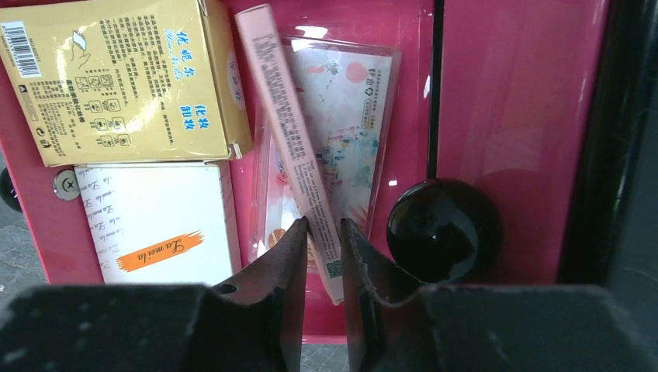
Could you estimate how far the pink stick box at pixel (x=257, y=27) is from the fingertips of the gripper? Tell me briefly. 0.084 m in a straight line.
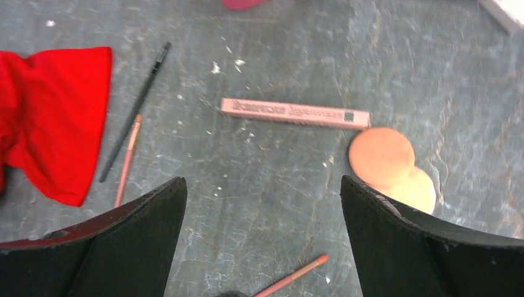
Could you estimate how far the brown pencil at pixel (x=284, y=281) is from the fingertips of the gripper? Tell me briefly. 0.144 m in a straight line.
